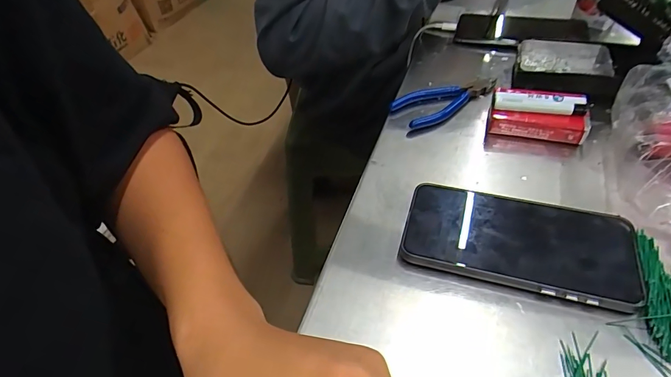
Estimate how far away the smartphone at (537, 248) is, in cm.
30.3
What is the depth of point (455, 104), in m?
0.427
